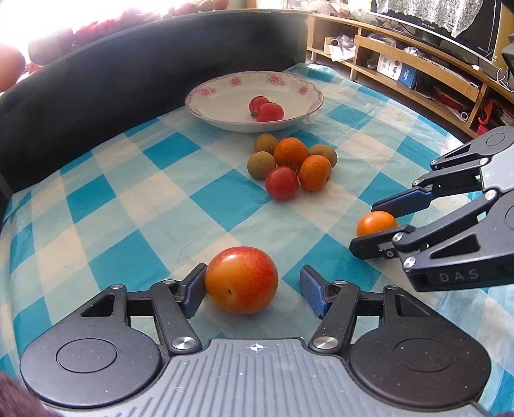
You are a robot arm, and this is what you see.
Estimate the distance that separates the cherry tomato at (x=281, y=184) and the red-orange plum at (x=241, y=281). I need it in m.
approximately 0.104 m
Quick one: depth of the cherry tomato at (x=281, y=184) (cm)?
approximately 20.1 cm
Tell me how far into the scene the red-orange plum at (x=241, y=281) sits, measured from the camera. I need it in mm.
approximately 122 mm
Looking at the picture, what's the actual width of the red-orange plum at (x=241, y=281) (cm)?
approximately 4.2 cm
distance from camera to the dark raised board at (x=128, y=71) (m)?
approximately 0.259 m
